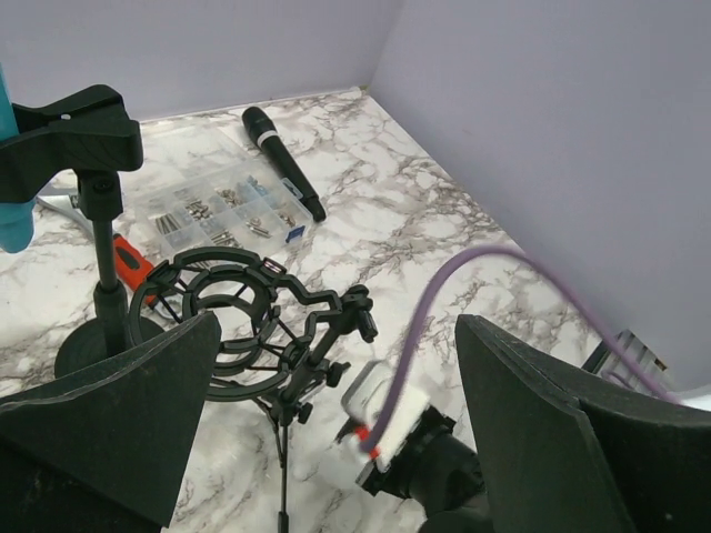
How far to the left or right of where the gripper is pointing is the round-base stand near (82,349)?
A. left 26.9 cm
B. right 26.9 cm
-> A.
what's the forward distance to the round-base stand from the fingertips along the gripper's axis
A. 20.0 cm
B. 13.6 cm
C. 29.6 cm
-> B.
